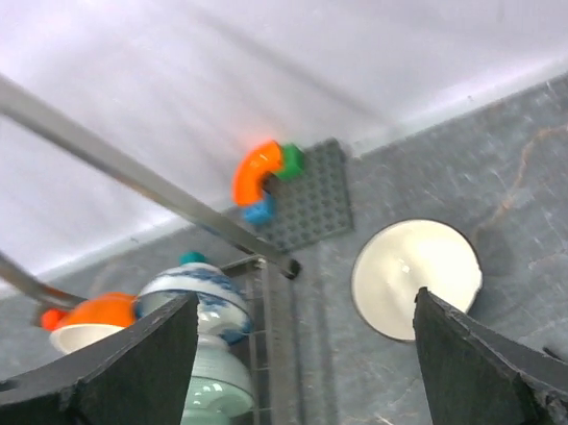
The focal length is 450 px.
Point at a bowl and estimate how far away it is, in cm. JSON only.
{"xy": [418, 255], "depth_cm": 41.1}
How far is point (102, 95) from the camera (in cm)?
45.5
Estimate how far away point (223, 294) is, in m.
0.427
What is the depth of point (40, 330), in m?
0.718
